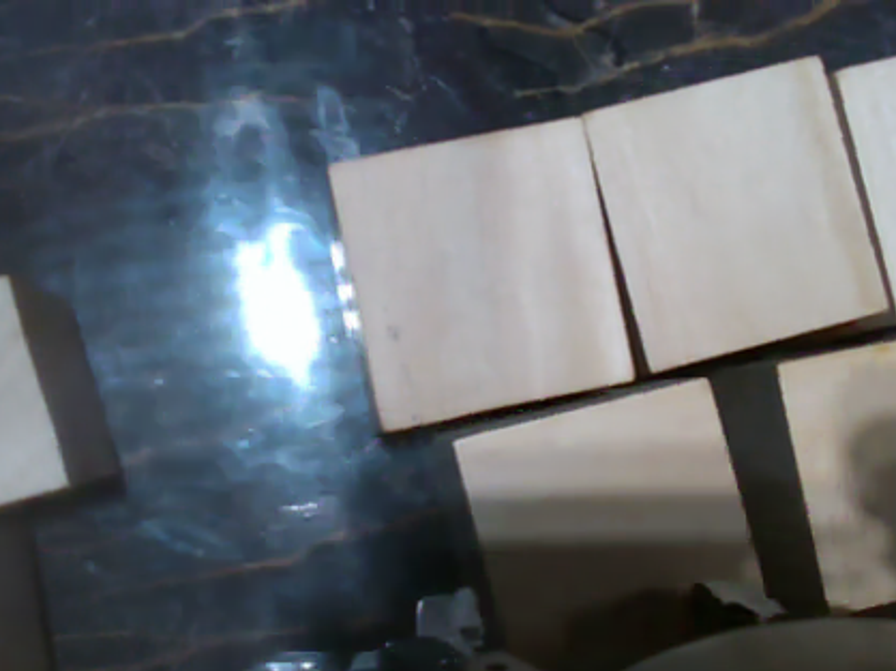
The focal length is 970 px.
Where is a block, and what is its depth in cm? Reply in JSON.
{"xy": [719, 153], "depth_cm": 23.4}
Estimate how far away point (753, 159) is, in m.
0.23
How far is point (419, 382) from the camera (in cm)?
22.7
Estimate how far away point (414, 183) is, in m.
0.23
